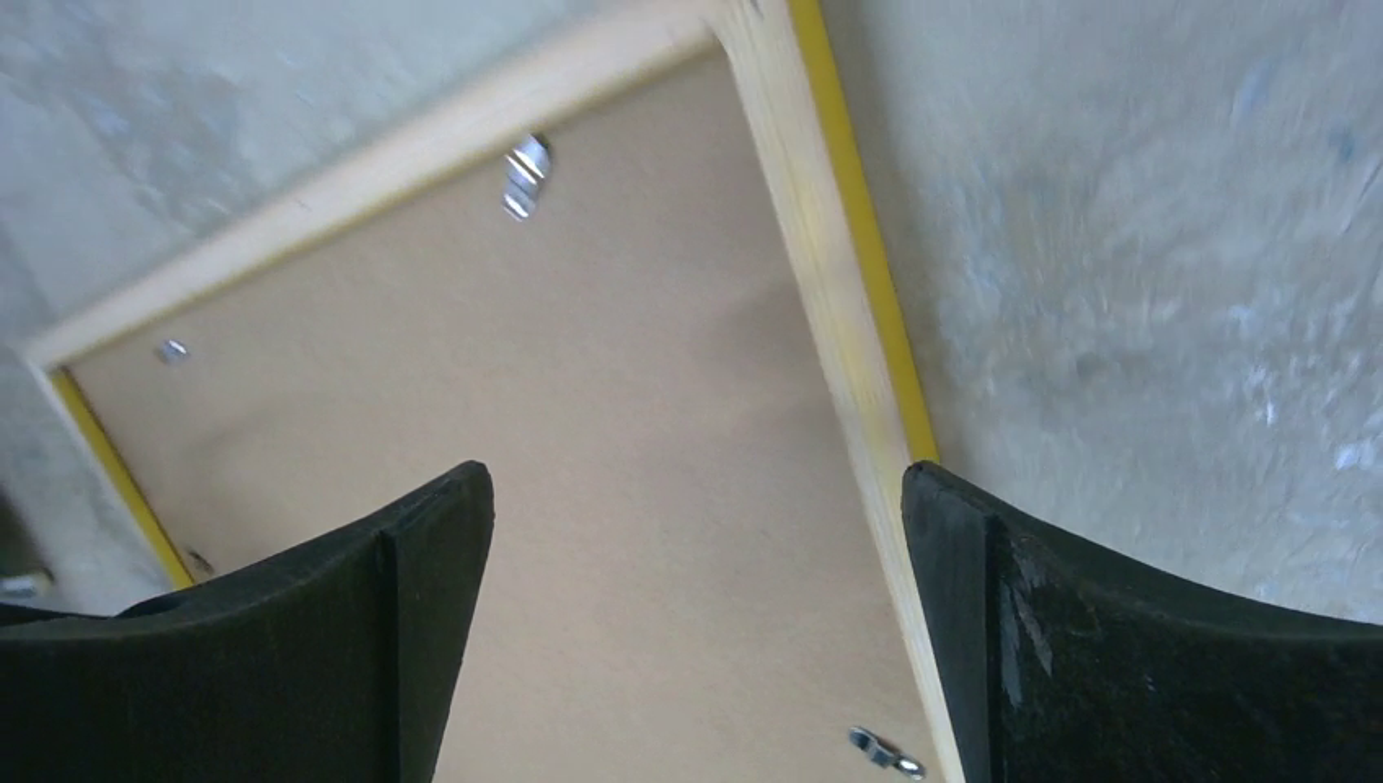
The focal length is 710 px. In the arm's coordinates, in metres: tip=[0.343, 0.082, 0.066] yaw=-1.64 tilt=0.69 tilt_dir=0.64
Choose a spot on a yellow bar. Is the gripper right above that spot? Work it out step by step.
Yellow bar: at (64, 384)
Spot straight below the gripper: (788, 397)
Offset right in the image: about -0.416 m
Offset up in the image: about -0.065 m
Image right, in the arm's axes = (cos(yaw), sin(yaw)) = (cos(-1.64), sin(-1.64)) = (-0.069, -0.998)
Image up, in the arm's axes = (-sin(yaw), cos(yaw)) = (0.998, -0.069)
Move = offset right * image right + offset up * image up = -0.416 * (-0.069, -0.998) + (-0.065) * (0.998, -0.069) = (-0.036, 0.420) m
New position = tip + move = (0.343, 0.082) + (-0.036, 0.420) = (0.307, 0.502) m
Distance to move = sqrt((-0.036)^2 + 0.420^2) = 0.422 m
Lined up (within 0.02 m)? 0.422 >= 0.02, so no
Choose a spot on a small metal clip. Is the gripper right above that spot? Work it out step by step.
Small metal clip: at (530, 159)
Spot straight below the gripper: (788, 397)
Offset right in the image: about -0.077 m
Offset up in the image: about 0.059 m
Image right, in the arm's axes = (cos(yaw), sin(yaw)) = (cos(-1.64), sin(-1.64)) = (-0.069, -0.998)
Image up, in the arm's axes = (-sin(yaw), cos(yaw)) = (0.998, -0.069)
Move = offset right * image right + offset up * image up = -0.077 * (-0.069, -0.998) + 0.059 * (0.998, -0.069) = (0.064, 0.073) m
New position = tip + move = (0.343, 0.082) + (0.064, 0.073) = (0.407, 0.155) m
Distance to move = sqrt(0.064^2 + 0.073^2) = 0.097 m
Lined up (within 0.02 m)? 0.097 >= 0.02, so no
